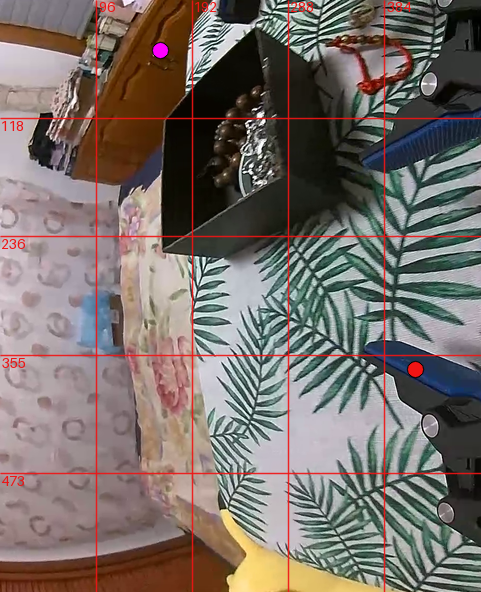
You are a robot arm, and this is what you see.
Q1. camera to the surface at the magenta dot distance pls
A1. It's about 109.1 cm away.

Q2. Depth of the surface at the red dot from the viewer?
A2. That's 8.4 cm.

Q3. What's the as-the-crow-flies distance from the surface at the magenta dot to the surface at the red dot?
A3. About 154.5 cm apart.

